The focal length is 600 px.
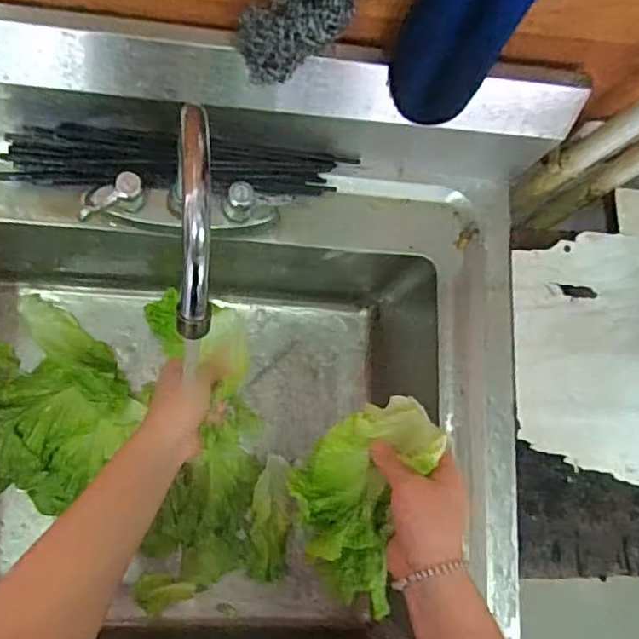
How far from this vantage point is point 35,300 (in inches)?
26.44

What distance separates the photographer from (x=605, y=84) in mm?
593

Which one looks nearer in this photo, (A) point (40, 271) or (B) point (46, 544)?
(B) point (46, 544)

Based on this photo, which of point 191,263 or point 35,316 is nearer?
point 191,263

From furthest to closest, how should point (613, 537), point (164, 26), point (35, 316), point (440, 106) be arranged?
1. point (35, 316)
2. point (613, 537)
3. point (440, 106)
4. point (164, 26)

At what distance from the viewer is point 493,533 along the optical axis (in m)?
0.569

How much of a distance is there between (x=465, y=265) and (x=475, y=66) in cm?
20.5

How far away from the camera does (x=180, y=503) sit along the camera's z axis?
66.9 centimetres

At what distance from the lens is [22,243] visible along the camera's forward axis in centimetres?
67.3

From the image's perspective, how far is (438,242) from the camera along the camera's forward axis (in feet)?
2.098

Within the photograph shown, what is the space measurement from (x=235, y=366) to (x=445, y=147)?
0.294 meters

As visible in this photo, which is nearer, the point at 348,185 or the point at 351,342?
the point at 348,185

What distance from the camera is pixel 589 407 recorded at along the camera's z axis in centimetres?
61.9

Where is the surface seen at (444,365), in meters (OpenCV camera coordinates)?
(0.118, 0.048, 0.607)

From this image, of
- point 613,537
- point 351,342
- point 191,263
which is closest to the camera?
point 191,263

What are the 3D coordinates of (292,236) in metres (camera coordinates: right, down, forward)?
(-0.029, -0.078, 0.601)

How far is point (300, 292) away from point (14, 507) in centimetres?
44.7

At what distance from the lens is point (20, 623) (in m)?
0.331

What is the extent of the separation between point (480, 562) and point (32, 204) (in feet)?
1.749

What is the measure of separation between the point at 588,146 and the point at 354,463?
1.226 feet

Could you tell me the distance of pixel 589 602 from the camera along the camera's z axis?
1.490m

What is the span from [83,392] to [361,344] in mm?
347

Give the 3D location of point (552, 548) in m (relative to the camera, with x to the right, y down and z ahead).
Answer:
(0.218, 0.219, 0.584)
